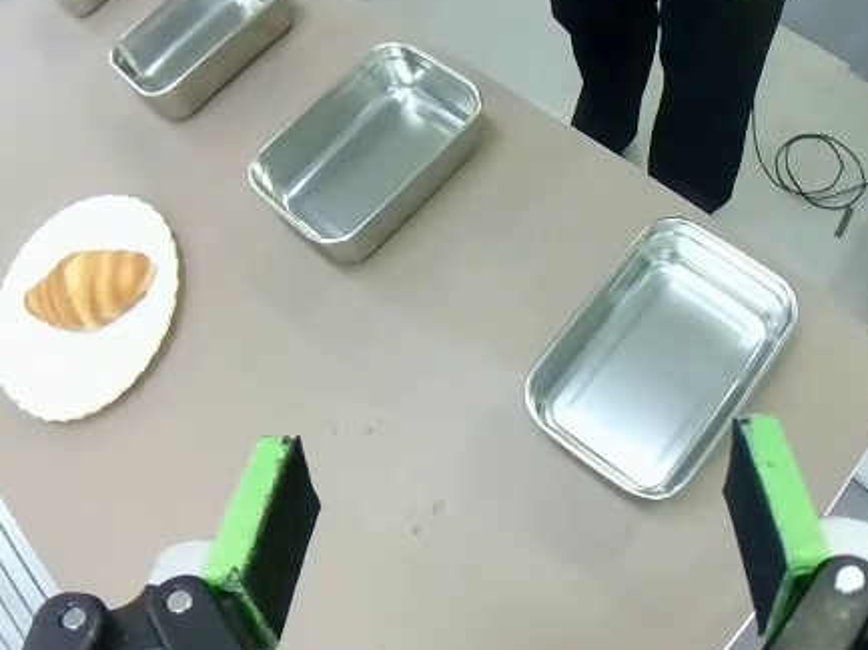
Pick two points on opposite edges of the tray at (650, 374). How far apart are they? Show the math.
True span ~ 18.5 cm
Edges: (585, 460), (737, 251)
Apparent span = sqrt((737 - 585)**2 + (460 - 251)**2) = 258 px
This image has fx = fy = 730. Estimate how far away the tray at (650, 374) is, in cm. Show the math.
Depth = focal length * true span / apparent span = 730 * 18.5 / 258 = 52.3 cm
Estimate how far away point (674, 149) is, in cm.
129.5
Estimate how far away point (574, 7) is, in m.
1.159
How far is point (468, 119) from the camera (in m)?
0.612
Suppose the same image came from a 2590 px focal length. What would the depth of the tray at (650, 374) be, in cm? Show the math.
Depth = focal length * true span / apparent span = 2590 * 18.5 / 258 = 185.7 cm
